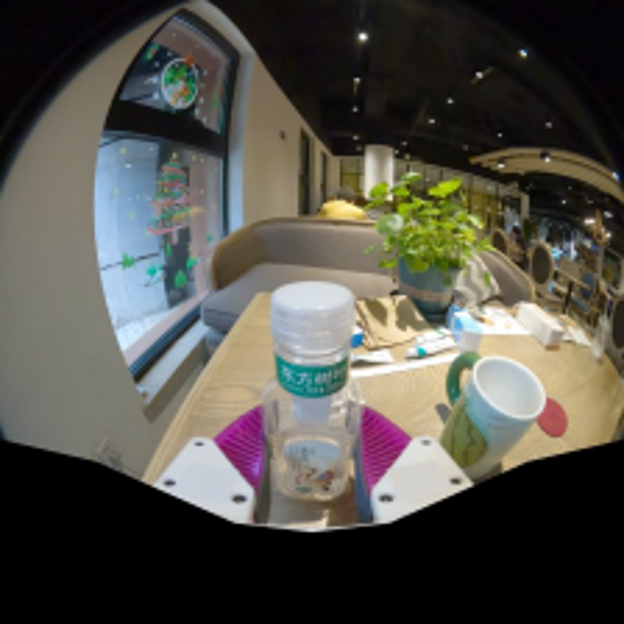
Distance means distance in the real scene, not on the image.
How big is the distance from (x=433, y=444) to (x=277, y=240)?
4.655 ft

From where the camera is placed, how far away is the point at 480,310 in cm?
52.0

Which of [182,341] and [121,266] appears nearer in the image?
[121,266]

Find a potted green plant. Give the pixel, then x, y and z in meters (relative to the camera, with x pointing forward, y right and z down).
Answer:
(427, 238), at (0.393, 0.208, -0.132)

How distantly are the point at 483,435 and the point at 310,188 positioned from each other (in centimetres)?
465.7

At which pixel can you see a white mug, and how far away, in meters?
(494,413), 0.124 meters

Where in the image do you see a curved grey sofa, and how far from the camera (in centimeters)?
[279, 257], 143.3 centimeters

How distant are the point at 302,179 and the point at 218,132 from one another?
269.2 centimetres

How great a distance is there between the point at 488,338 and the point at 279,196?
8.049 feet

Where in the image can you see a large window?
(154,224)

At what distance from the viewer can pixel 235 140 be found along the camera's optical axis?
52.38 inches

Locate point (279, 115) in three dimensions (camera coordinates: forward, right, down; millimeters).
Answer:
(1964, -351, -2108)

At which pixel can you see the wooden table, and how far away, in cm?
(224,391), 27.6 cm

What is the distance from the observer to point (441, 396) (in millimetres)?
267

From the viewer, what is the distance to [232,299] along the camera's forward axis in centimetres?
99.3

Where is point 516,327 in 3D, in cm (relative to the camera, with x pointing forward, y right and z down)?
(43.7, 50.5, 4.0)

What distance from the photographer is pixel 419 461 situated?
7.8 centimetres

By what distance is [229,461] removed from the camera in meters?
0.082

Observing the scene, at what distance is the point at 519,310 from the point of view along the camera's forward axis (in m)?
0.468

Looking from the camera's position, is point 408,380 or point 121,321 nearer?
point 408,380

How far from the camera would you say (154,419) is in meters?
0.704

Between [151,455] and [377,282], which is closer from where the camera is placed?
[151,455]

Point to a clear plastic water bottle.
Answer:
(313, 391)
